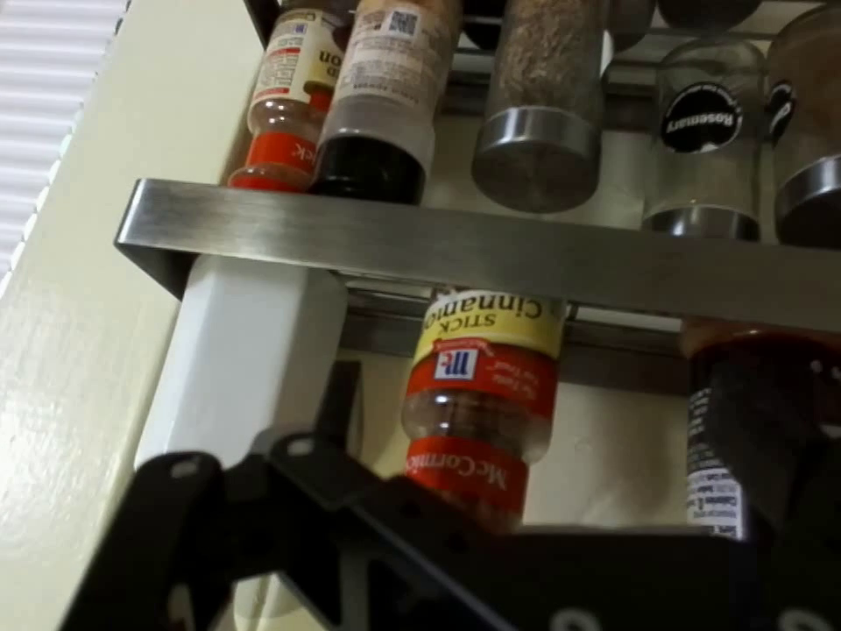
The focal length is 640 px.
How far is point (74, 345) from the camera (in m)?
0.265
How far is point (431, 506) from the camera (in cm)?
9.2
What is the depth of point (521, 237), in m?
0.194
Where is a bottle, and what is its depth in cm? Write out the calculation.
Location: (478, 404)
Endpoints: (405, 396), (551, 419)
Apparent size = √((551 − 405)² + (419 − 396)²) = 148 px
Real size ≈ 4.2 cm
Distance = focal length × real size / apparent size = 640 × 4.2 / 148 = 18.2 cm
